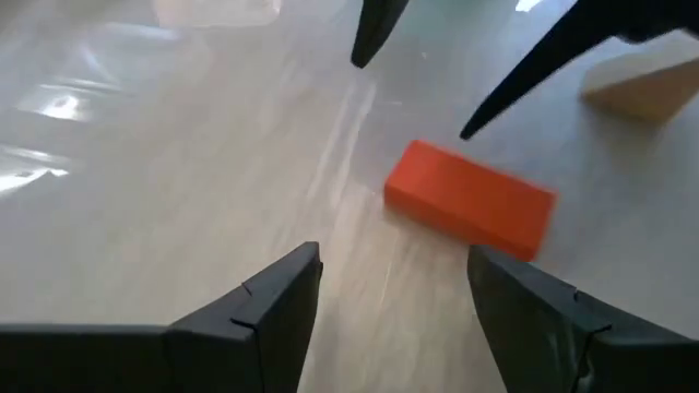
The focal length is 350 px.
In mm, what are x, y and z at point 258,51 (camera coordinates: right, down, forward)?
(-57, -90, 213)

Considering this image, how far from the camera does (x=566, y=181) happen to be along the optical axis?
0.500 ft

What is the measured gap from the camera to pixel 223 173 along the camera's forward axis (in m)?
0.16

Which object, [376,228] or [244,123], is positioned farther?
[244,123]

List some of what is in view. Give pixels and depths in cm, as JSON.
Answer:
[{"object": "red bar block", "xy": [470, 202], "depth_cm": 13.5}, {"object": "tan block", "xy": [644, 88], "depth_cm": 16.5}]

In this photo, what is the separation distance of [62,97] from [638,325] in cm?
26.7

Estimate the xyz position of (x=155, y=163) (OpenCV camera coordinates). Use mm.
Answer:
(-94, -18, 169)

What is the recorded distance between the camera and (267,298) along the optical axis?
0.07m

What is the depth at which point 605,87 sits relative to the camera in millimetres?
173

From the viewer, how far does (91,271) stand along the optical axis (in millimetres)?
140

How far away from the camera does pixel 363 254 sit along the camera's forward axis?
0.454 feet

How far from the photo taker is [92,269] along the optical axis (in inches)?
5.52

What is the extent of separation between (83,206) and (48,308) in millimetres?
46

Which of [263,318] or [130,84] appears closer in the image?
[263,318]

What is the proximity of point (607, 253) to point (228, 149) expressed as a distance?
0.17 m

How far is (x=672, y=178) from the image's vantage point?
0.15 meters

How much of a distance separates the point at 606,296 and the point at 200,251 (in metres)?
0.15

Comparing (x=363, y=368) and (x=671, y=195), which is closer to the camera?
(x=363, y=368)
